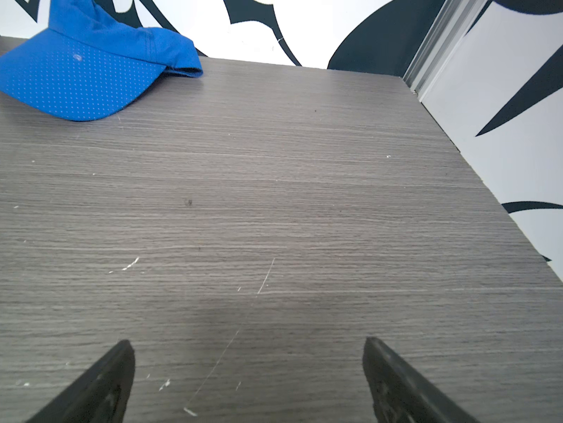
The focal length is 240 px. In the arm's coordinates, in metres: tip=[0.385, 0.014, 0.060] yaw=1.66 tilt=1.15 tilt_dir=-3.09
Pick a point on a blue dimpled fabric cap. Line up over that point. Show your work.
Blue dimpled fabric cap: pixel (87, 65)
Going straight down, the gripper lands at: (242, 370)
Offset right in the picture: about -0.161 m
Offset up in the picture: about 0.243 m
Picture right, in the arm's axes = (cos(yaw), sin(yaw)) = (cos(1.66), sin(1.66)) = (-0.089, 0.996)
Picture up, in the arm's axes = (-sin(yaw), cos(yaw)) = (-0.996, -0.089)
Move = offset right * picture right + offset up * picture up = -0.161 * (-0.089, 0.996) + 0.243 * (-0.996, -0.089) = (-0.228, -0.182) m
Target = tip + move = (0.385, 0.014) + (-0.228, -0.182) = (0.157, -0.168) m
Distance to move = sqrt((-0.228)^2 + (-0.182)^2) = 0.292 m
Already lined up (within 0.02 m)? 0.292 >= 0.02, so no
